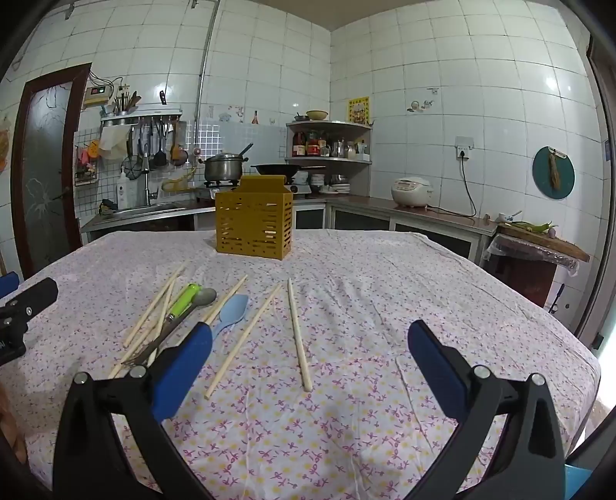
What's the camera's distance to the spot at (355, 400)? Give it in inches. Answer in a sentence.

Seen from the camera, the spot at (355, 400) lies at a depth of 6.4 in.

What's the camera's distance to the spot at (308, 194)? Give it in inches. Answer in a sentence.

Seen from the camera, the spot at (308, 194) lies at a depth of 68.0 in.

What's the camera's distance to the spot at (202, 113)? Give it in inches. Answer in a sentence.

Seen from the camera, the spot at (202, 113) lies at a depth of 54.8 in.

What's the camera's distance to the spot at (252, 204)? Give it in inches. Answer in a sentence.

Seen from the camera, the spot at (252, 204) lies at a depth of 17.4 in.

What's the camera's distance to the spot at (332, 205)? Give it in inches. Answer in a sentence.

Seen from the camera, the spot at (332, 205) lies at a depth of 62.6 in.

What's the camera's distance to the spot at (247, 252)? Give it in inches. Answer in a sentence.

Seen from the camera, the spot at (247, 252) lies at a depth of 18.6 in.

